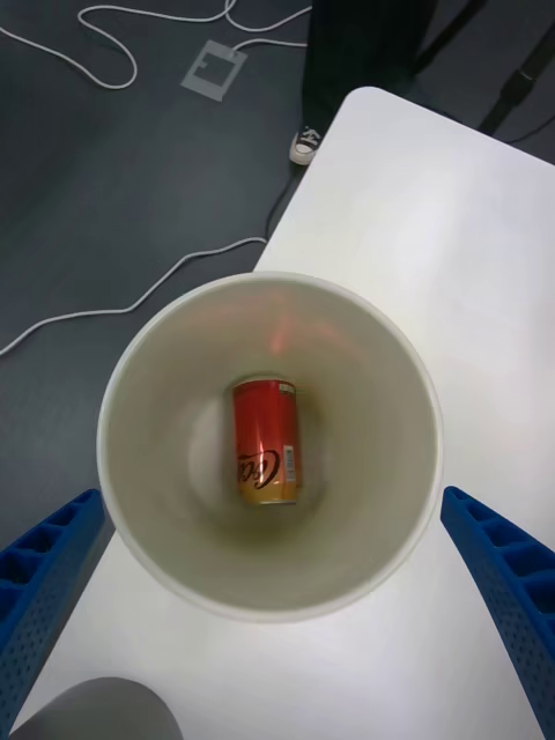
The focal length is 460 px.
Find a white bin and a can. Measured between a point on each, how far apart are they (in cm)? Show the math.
White bin: pixel (126, 486), depth ≈ 27.5 cm
Can: pixel (266, 441), depth ≈ 42.6 cm
Offset across the image ≈ 8.2 cm
Depth offset = 42.6 − 27.5 = 15.1 cm
Distance = √(offset across the image² + depth offset²) = √(8.2² + 15.1²) = 17.2 cm
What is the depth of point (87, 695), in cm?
38.3
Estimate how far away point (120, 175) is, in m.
1.46
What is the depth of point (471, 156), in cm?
64.3
